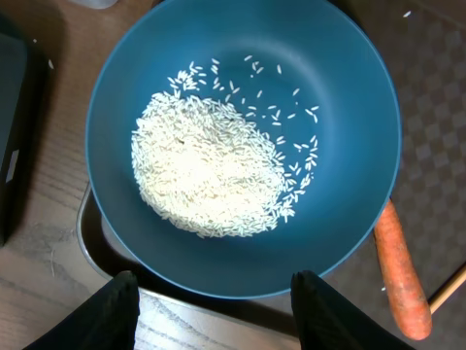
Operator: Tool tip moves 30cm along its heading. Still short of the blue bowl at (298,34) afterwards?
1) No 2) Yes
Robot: 1
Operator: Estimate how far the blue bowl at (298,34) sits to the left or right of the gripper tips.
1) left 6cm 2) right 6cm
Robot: 2
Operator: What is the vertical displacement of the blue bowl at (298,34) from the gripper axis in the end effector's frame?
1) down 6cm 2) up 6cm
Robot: 2
